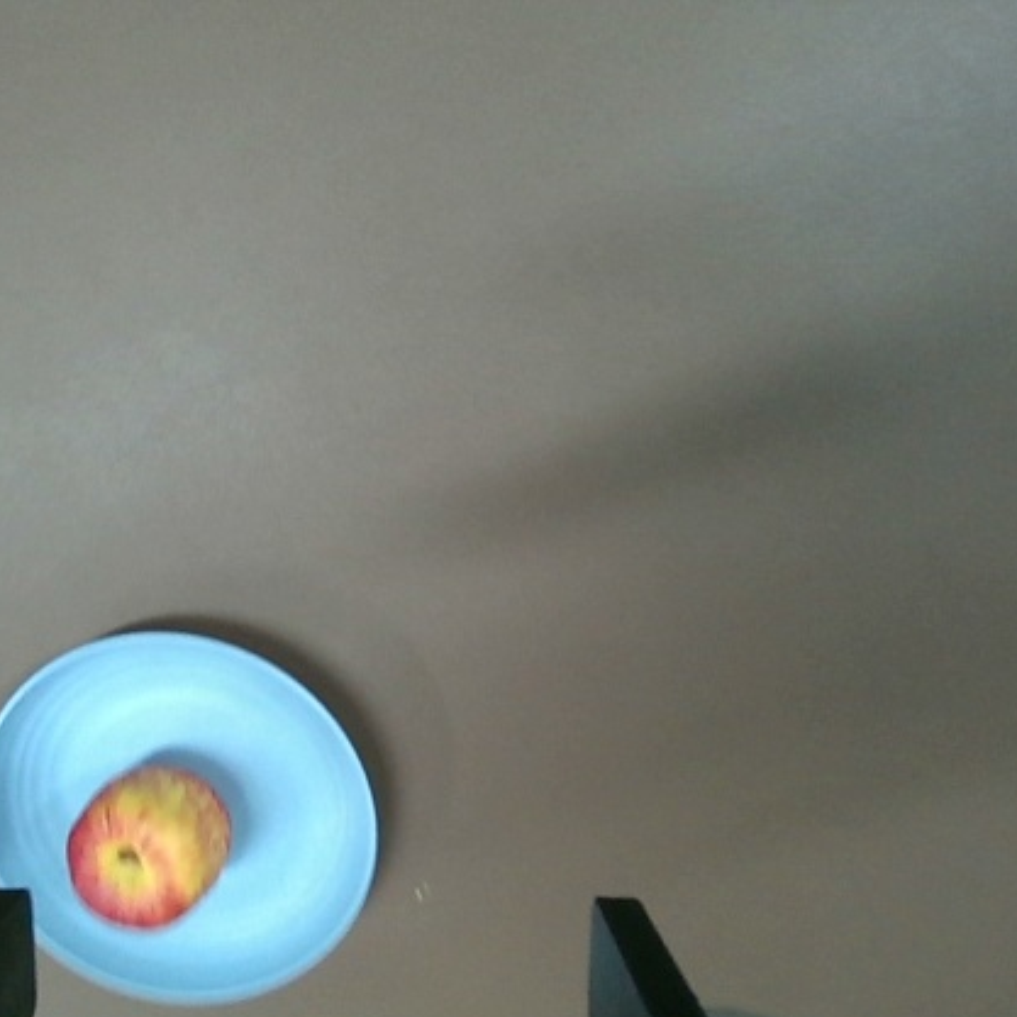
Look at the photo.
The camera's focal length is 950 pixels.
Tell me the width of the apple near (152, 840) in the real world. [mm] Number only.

76

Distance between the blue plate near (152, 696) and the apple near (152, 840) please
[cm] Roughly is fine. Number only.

8

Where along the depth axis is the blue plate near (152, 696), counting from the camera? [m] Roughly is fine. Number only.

0.47

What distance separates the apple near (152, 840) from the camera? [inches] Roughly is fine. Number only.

17

